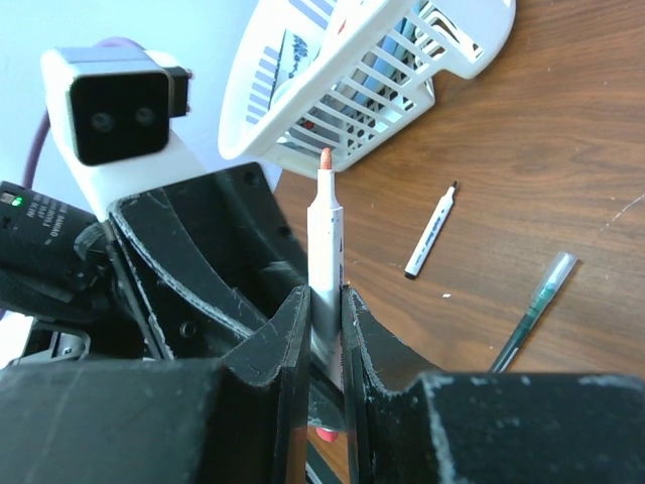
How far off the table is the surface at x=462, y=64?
The surface at x=462, y=64 is 40 millimetres above the table.
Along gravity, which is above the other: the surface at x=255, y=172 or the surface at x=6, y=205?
Of the surface at x=255, y=172 and the surface at x=6, y=205, the surface at x=6, y=205 is higher.
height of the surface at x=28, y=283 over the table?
Relative to the table, the height of the surface at x=28, y=283 is 318 millimetres.
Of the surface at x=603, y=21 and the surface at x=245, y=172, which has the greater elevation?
Of the surface at x=603, y=21 and the surface at x=245, y=172, the surface at x=245, y=172 is higher.
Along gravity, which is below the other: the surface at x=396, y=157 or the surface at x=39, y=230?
The one that's lower is the surface at x=396, y=157.
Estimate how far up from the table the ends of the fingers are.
To bring its tips level with the table, the hand must descend 230 millimetres.
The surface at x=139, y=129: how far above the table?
The surface at x=139, y=129 is 299 millimetres above the table.
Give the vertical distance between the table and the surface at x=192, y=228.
Relative to the table, the height of the surface at x=192, y=228 is 269 millimetres.
